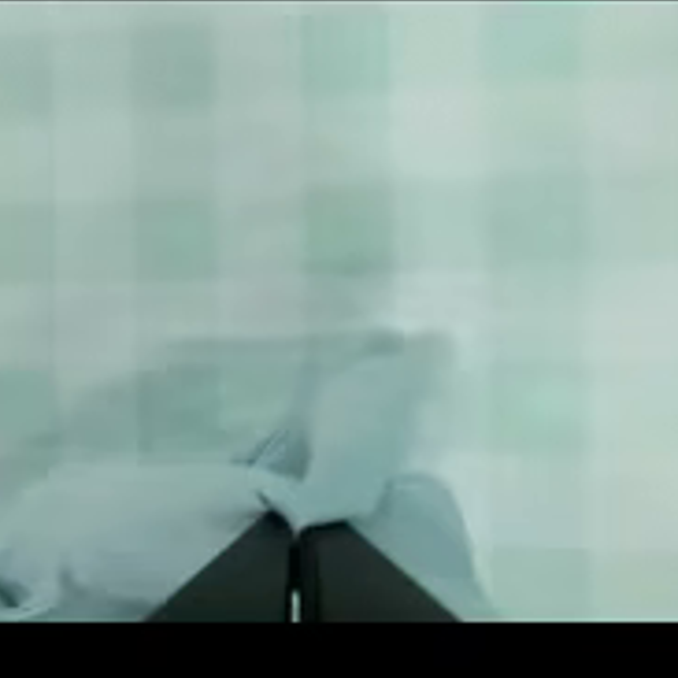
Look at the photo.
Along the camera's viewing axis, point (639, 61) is 36.0 centimeters out.
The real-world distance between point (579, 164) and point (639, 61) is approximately 4.7 centimeters.
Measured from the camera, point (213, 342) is 38.5 centimeters away.
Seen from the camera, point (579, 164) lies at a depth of 36.3 centimeters.
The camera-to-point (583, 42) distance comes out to 37.2 centimeters.
